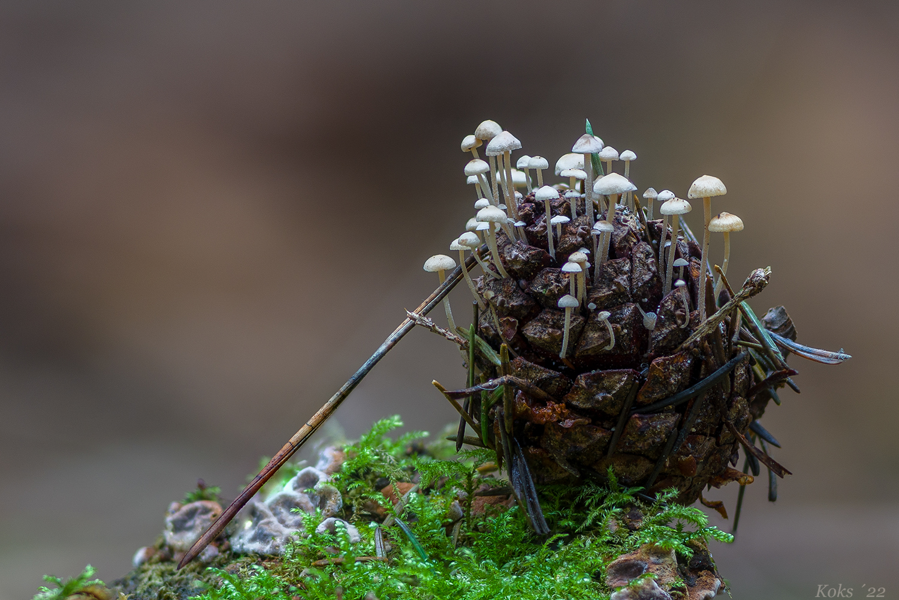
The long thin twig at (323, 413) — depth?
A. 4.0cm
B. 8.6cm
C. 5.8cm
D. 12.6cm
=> B.
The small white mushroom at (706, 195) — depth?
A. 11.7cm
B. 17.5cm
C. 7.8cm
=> C.
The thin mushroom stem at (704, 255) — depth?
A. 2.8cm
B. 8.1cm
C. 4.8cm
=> B.
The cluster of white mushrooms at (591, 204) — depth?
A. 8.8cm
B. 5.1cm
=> A.
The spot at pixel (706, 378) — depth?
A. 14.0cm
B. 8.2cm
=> B.
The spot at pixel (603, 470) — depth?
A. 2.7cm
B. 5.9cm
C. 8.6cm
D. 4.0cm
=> C.
